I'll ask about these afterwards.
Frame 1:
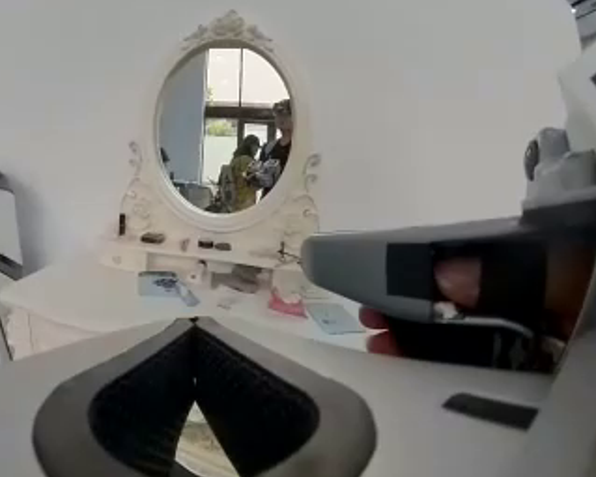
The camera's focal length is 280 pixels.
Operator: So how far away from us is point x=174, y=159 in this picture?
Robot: It's 32.2 inches away.
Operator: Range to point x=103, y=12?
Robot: The depth is 24.1 inches.
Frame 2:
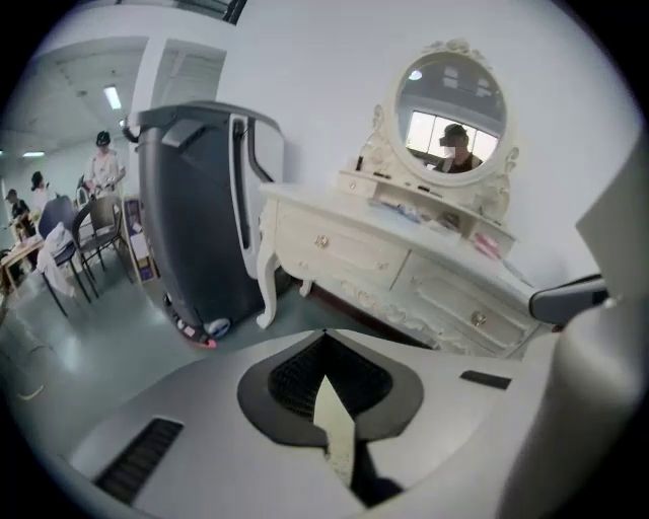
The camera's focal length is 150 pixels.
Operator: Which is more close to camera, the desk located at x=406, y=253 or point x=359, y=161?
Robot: Closer: the desk located at x=406, y=253
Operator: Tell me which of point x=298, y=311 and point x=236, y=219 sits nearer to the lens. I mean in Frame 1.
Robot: It's point x=298, y=311.
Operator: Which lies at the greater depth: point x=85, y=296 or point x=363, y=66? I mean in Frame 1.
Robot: It would be point x=363, y=66.
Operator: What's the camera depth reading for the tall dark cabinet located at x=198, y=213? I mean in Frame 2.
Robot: Approximately 17.5 inches.
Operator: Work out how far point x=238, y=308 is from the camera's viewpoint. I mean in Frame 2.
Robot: Its depth is about 30.2 inches.
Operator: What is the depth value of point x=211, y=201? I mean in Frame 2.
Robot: Point x=211, y=201 sits about 18.4 inches away.
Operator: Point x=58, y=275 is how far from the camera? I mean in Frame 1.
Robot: I'd estimate 23.5 inches.
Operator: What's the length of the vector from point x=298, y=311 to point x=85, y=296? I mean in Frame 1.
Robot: 20.9 inches or so.
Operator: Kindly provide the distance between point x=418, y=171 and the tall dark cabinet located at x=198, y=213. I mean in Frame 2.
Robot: Estimated: 33.2 inches.
